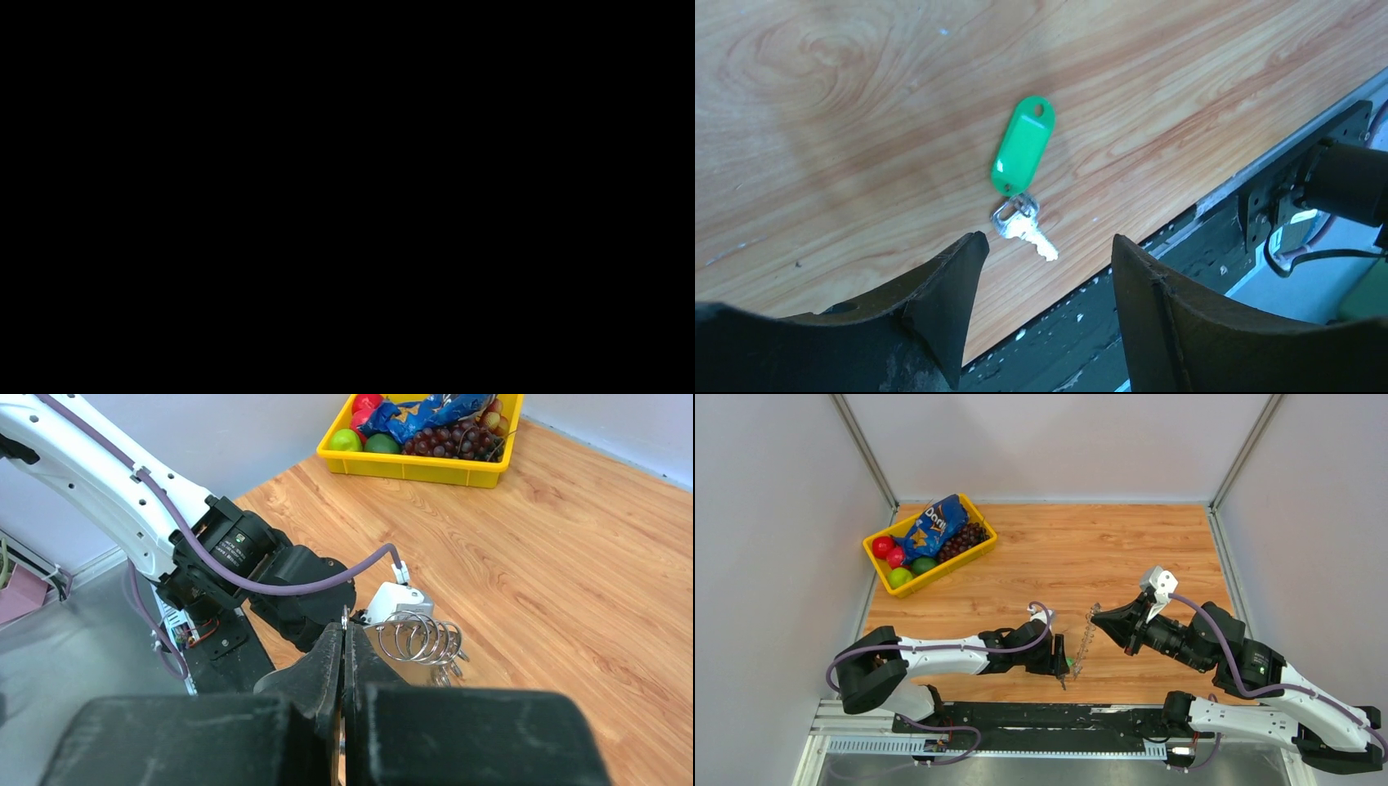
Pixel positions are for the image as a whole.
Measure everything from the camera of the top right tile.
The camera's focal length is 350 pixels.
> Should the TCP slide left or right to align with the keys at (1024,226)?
left
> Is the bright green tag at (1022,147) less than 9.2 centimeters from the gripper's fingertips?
yes
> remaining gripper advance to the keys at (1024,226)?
roughly 2.4 centimeters
